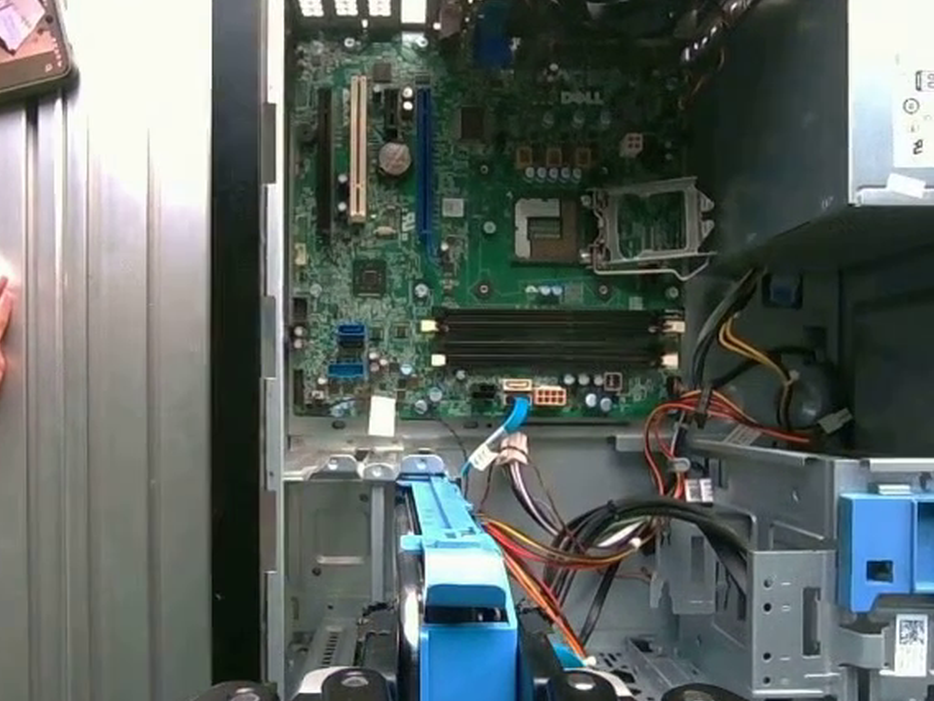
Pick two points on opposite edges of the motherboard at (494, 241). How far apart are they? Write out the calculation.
True size ≈ 23.1 cm
Endpoints: (493, 415), (497, 42)
Size in pixels = sqrt((497 - 493)^2 + (415 - 42)^2) = 373 px
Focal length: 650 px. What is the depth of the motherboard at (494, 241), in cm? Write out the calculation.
Distance = focal length * true size / size in pixels = 650 * 23.1 / 373 = 40.3 cm
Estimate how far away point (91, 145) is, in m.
0.419
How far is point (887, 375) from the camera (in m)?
0.371
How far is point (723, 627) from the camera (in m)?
0.356
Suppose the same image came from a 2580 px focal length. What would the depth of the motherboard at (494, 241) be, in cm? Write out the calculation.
Distance = focal length * true size / size in pixels = 2580 * 23.1 / 373 = 159.8 cm
